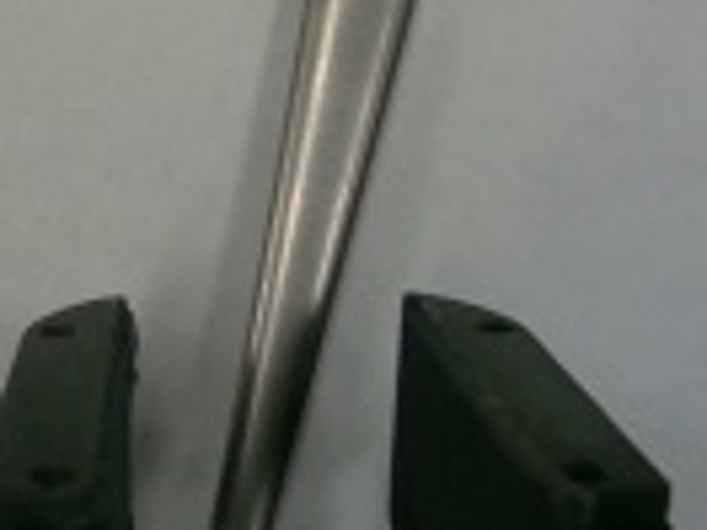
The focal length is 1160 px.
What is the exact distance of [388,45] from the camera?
0.121m

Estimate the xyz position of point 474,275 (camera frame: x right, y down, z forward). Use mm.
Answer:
(12, 1, 123)

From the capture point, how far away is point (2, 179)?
0.371 ft

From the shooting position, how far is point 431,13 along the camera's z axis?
123 mm

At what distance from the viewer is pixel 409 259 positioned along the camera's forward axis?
0.121 m

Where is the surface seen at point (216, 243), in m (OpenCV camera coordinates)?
(-0.014, -0.002, 0.117)

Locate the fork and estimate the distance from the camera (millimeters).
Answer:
(366,45), 120 millimeters

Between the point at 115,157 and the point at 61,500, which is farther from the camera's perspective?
the point at 115,157

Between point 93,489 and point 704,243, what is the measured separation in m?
0.080

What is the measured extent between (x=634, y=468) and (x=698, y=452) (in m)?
0.056

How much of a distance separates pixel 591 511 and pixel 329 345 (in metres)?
0.050

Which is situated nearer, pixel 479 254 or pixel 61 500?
pixel 61 500

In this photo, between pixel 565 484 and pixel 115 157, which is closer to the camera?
pixel 565 484

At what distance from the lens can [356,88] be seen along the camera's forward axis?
120 millimetres

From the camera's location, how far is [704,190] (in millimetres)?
129

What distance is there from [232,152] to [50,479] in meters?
0.053

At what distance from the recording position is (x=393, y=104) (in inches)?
4.80

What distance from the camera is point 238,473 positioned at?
0.378 ft
